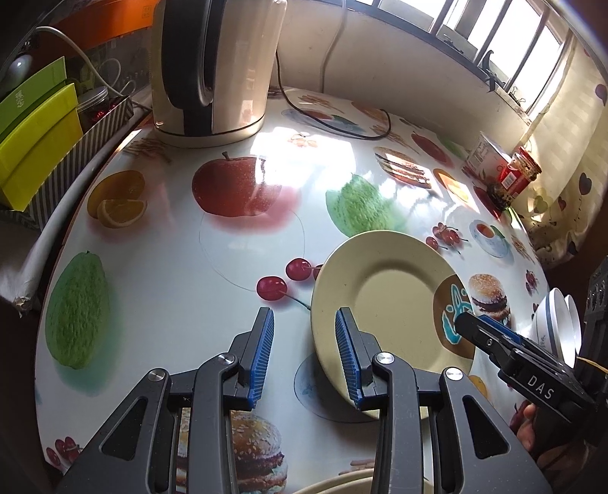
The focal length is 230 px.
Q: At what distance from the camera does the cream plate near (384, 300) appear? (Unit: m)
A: 0.164 m.
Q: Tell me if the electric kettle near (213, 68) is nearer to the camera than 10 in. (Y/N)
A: Y.
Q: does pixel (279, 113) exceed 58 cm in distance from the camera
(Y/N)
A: N.
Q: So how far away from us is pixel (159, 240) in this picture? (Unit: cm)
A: 15.3 cm.
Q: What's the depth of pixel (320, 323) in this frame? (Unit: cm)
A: 13.5 cm.
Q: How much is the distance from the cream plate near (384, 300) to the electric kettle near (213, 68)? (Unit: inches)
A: 9.5 in.
